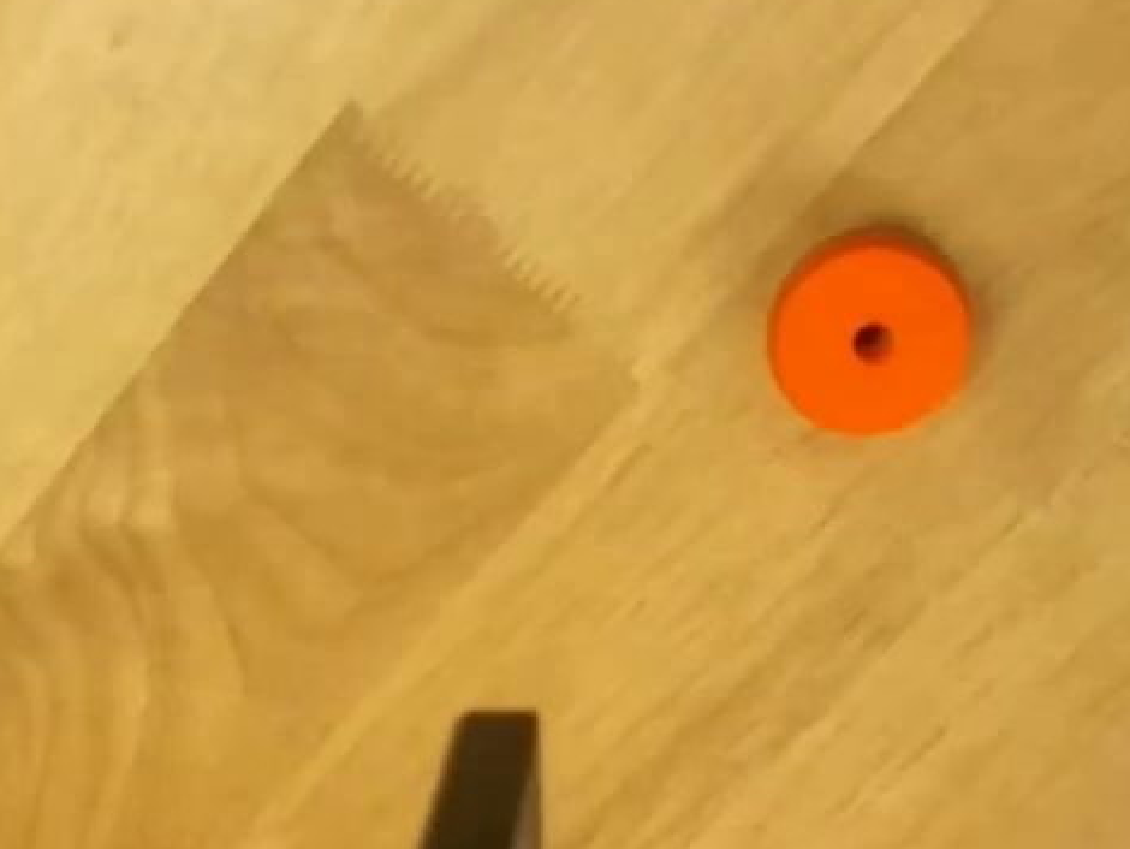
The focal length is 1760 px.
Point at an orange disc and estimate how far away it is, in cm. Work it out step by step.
Pixel: (869, 325)
Edges: (768, 333), (970, 333)
Span in the image = 970 - 768 = 202 px
True span ≈ 3.7 cm
Depth = focal length × true span / span in the image = 1760 × 3.7 / 202 = 32.2 cm
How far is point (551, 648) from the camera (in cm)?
36.7
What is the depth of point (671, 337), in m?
0.341
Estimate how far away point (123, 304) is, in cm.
33.6
